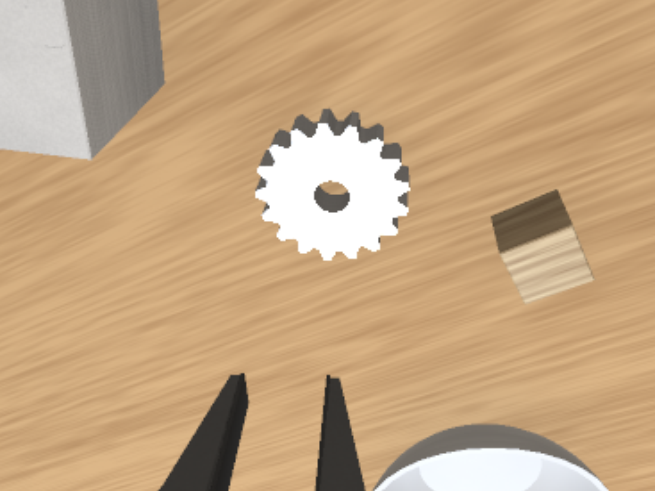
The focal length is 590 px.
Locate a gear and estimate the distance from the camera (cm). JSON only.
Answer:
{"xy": [343, 163], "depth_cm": 20.2}

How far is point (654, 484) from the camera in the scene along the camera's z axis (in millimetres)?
300

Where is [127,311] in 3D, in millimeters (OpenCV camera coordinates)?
(-88, 30, 268)

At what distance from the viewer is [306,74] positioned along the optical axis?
0.200 metres

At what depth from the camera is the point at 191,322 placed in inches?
10.55

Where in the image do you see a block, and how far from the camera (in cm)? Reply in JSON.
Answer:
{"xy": [541, 247], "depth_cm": 19.8}

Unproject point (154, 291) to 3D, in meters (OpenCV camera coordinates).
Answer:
(-0.074, 0.020, 0.260)

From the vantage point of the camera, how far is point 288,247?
0.240 metres

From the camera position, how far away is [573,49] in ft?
0.610

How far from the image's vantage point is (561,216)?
0.198m

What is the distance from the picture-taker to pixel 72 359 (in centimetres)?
28.9

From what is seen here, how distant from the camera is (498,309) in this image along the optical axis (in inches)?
9.70
